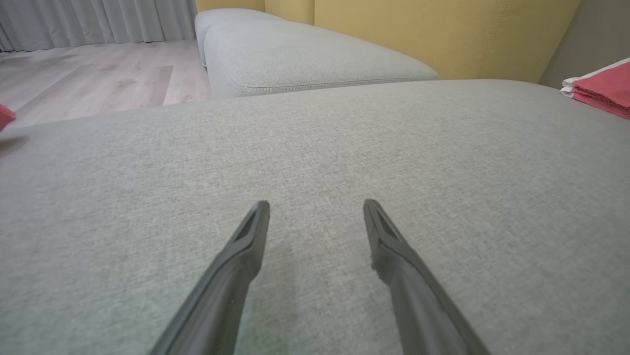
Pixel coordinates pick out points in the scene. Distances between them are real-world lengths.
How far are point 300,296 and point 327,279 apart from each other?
1.3 cm

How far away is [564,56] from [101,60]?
296.2cm

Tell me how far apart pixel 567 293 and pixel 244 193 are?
0.524 feet

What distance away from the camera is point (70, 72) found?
65.70 inches

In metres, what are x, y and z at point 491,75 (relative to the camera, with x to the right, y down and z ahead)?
(0.449, -0.289, 0.598)

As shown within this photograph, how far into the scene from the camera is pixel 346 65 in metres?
0.537

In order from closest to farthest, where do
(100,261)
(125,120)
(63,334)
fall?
(63,334) → (100,261) → (125,120)

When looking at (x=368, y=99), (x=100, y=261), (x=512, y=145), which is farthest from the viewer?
(x=368, y=99)

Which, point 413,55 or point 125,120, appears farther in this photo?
point 413,55

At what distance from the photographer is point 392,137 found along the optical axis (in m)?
0.188

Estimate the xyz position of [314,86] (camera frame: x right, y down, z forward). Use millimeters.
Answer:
(-2, -209, 489)

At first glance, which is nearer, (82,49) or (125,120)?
(125,120)

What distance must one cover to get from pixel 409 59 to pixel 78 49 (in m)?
3.369

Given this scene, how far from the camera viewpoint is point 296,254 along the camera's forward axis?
0.346 ft

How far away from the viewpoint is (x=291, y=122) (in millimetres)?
208

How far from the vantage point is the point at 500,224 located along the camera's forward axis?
0.411 feet

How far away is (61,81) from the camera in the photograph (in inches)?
59.07

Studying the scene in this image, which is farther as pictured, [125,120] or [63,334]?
[125,120]

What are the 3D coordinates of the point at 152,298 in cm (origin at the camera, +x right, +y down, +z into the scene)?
(-6.2, 4.1, 8.9)

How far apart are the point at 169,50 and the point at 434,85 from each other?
284.6 cm

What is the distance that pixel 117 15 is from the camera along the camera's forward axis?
2.503 meters

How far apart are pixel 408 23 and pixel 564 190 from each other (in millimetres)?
804

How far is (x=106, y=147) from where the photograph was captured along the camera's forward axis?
0.564 ft
